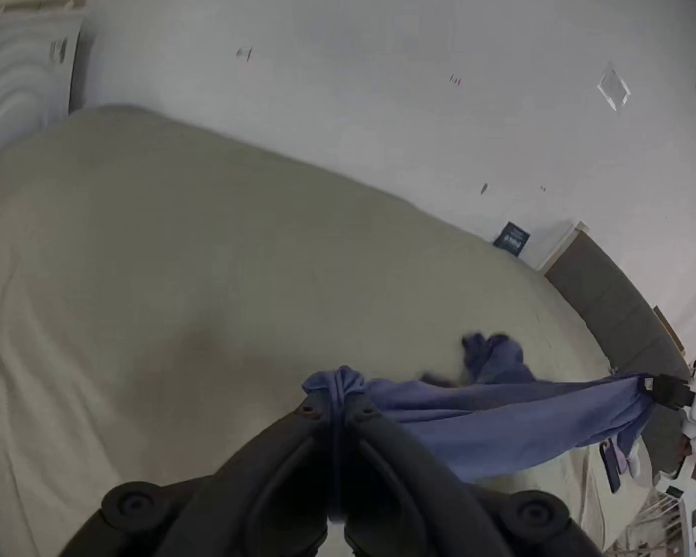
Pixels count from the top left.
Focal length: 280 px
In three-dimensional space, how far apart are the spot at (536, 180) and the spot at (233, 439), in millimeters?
Roughly 1299 mm in a straight line.
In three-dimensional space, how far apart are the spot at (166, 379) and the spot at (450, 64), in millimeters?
Roughly 1037 mm in a straight line.
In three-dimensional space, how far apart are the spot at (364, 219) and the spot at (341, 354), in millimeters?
Roughly 418 mm in a straight line.
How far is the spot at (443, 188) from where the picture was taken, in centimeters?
99 cm, roughly.
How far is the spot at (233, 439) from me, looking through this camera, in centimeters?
Depth: 21 cm.
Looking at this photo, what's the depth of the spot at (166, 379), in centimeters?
Somewhere near 22 cm.
